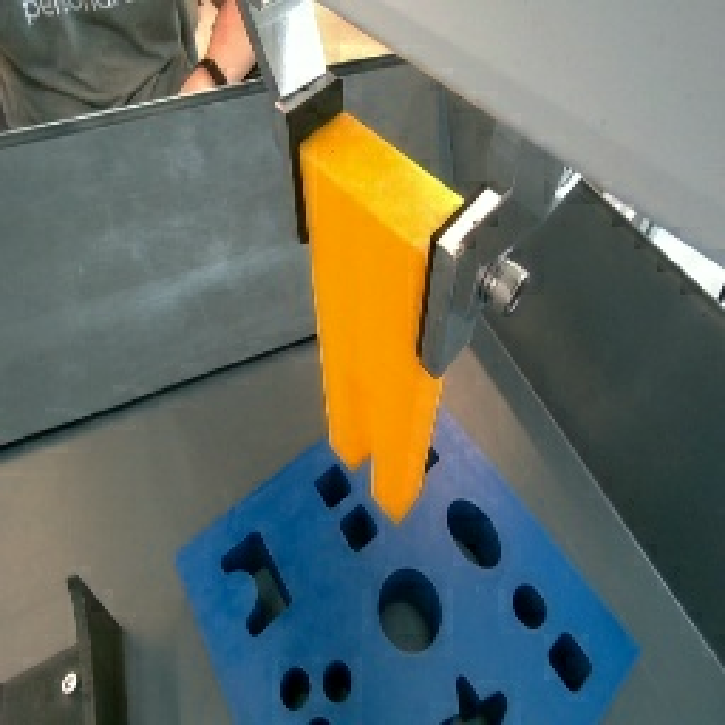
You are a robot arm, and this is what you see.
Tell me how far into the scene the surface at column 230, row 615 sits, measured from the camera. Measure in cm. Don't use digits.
Twenty-nine centimetres
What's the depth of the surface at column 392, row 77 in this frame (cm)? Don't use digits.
Fifty-two centimetres
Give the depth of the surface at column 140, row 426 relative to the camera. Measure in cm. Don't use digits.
Forty-three centimetres
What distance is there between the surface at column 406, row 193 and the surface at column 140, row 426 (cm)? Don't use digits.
Thirty-eight centimetres
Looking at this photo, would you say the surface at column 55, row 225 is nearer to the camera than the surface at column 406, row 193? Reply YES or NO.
NO
